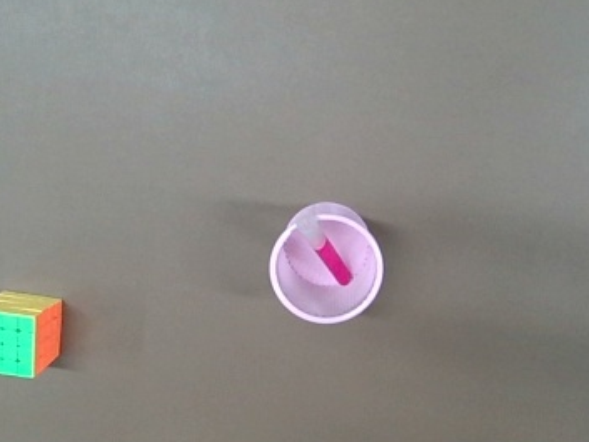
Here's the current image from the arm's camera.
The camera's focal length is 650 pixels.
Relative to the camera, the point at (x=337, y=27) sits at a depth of 58.0 cm.
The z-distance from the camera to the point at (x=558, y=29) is 56.7 cm.
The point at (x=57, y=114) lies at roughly 60.8 cm from the camera.
